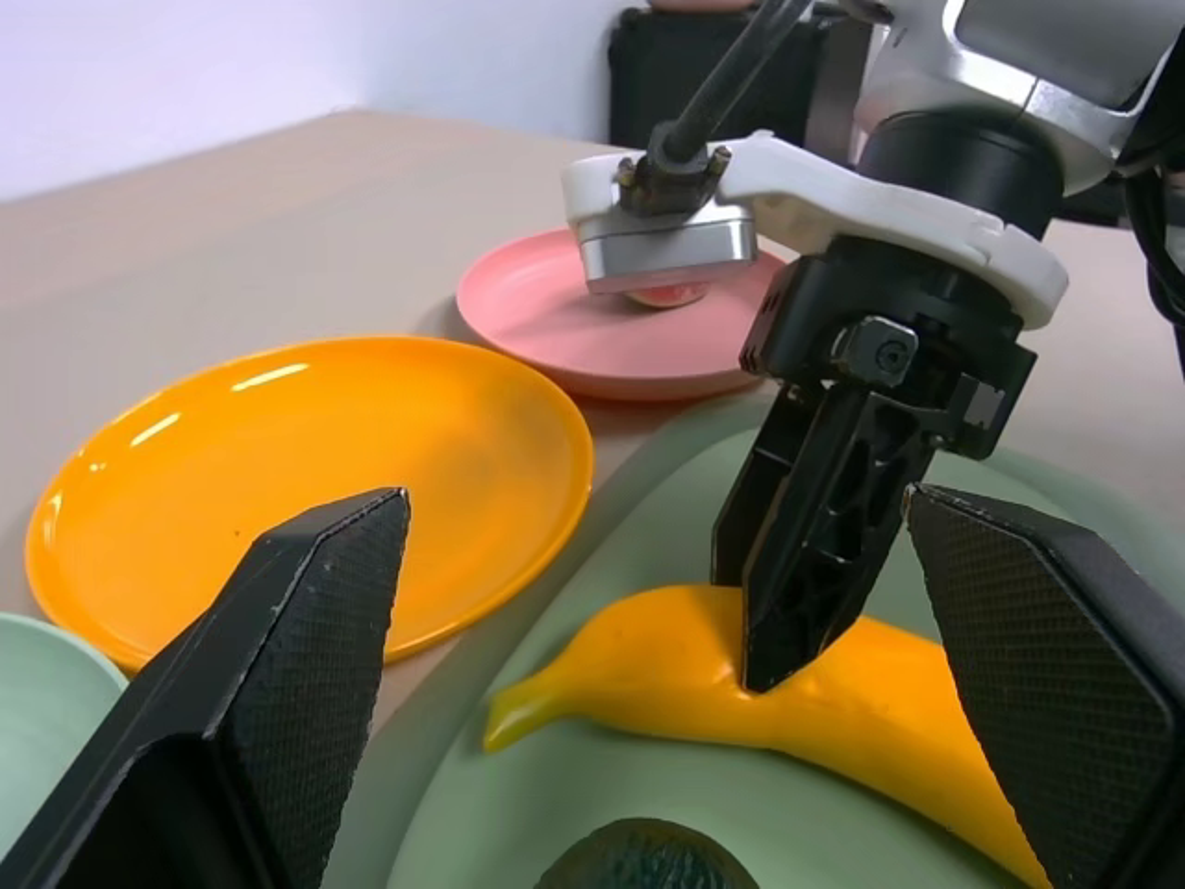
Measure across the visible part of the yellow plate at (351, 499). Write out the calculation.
Physical size: about 18.5 cm
Opposite edges: (33, 513), (588, 489)
Size in pixels = sqrt((588 - 33)^2 + (513 - 489)^2) = 556 px
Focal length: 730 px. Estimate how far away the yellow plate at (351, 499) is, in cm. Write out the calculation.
Depth = focal length * physical size / size in pixels = 730 * 18.5 / 556 = 24.3 cm
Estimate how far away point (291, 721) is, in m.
0.066
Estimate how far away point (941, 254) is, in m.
0.144
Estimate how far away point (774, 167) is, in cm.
15.2
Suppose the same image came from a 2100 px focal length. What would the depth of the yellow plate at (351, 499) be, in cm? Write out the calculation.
Depth = focal length * physical size / size in pixels = 2100 * 18.5 / 556 = 69.9 cm
